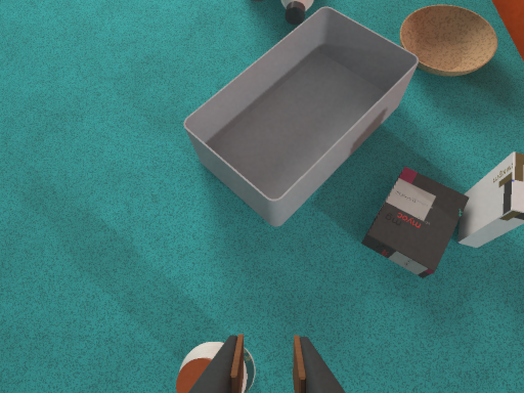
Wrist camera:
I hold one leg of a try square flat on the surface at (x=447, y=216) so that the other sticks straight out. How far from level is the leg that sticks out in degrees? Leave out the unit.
90
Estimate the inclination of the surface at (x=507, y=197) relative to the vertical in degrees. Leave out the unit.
2
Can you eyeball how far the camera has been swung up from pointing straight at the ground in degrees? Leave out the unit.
24
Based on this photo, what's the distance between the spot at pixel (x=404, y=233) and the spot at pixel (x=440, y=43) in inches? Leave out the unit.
12.5
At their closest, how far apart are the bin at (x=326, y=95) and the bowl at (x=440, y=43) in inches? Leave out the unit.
1.5
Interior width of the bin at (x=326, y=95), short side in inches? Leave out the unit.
5.6
